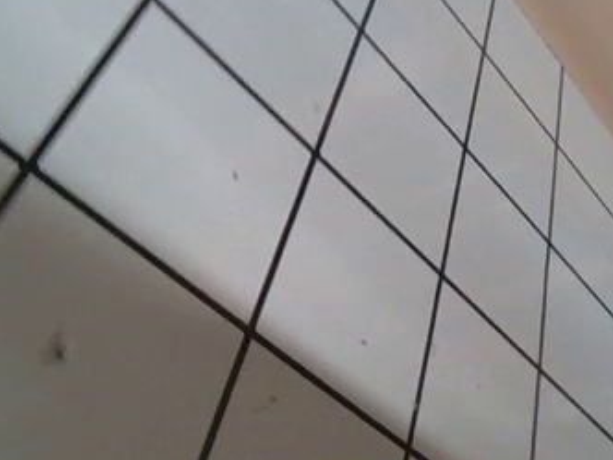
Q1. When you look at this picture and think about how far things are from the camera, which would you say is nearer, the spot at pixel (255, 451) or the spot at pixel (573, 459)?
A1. the spot at pixel (255, 451)

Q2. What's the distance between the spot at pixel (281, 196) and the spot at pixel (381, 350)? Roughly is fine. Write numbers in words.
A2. eight centimetres

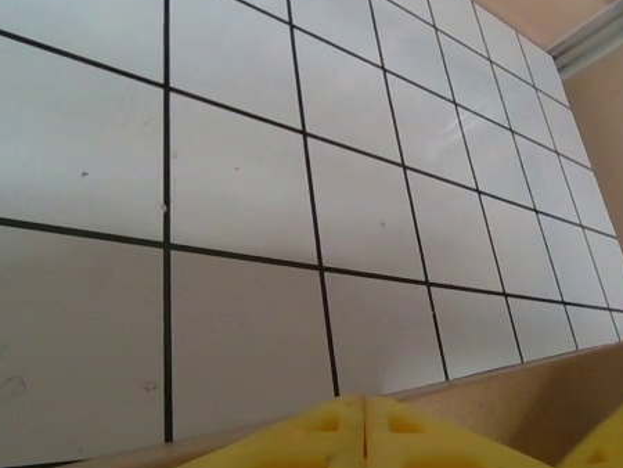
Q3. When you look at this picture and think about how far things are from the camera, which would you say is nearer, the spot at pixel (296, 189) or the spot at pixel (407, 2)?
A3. the spot at pixel (296, 189)

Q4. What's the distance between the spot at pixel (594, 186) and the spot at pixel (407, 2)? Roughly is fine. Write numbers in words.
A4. thirty-five centimetres

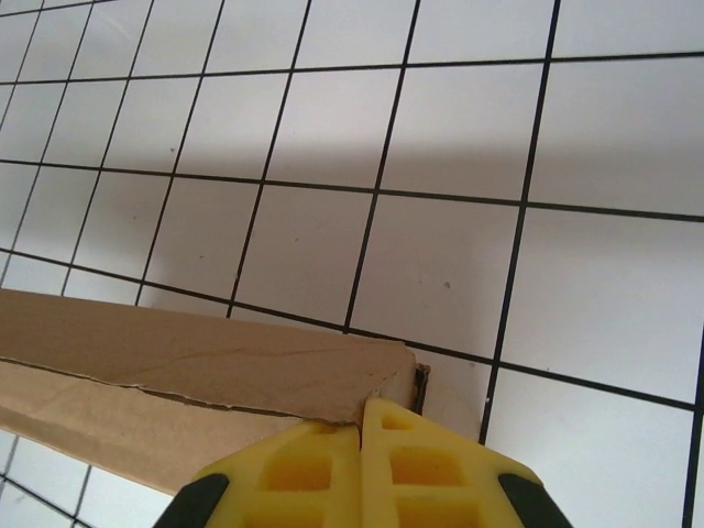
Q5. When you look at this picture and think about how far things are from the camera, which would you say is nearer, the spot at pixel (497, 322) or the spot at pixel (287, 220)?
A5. the spot at pixel (497, 322)

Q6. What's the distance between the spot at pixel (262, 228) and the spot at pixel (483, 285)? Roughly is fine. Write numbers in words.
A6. seventeen centimetres

